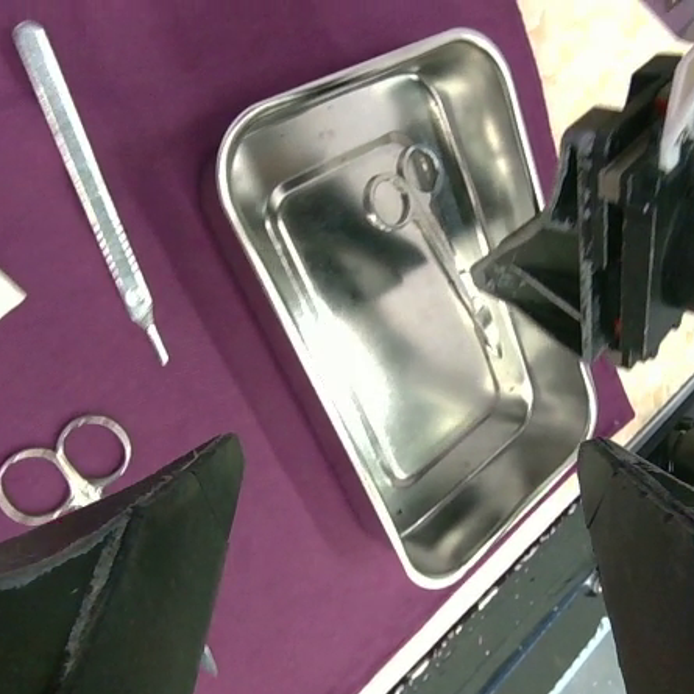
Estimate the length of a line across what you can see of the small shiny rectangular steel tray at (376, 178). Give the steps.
Physical size ≈ 24.1 cm
Edges: (334, 75), (507, 528)
Apparent size = √((507 - 334)² + (528 - 75)²) = 485 px
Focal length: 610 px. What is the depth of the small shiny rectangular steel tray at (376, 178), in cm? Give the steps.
Distance from the camera = focal length · physical size / apparent size = 610 · 24.1 / 485 = 30.3 cm
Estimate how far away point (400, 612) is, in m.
0.354
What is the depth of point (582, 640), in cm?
47.1
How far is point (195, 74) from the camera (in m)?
0.244
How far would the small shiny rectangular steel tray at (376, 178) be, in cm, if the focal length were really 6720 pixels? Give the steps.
Distance from the camera = focal length · physical size / apparent size = 6720 · 24.1 / 485 = 333.9 cm
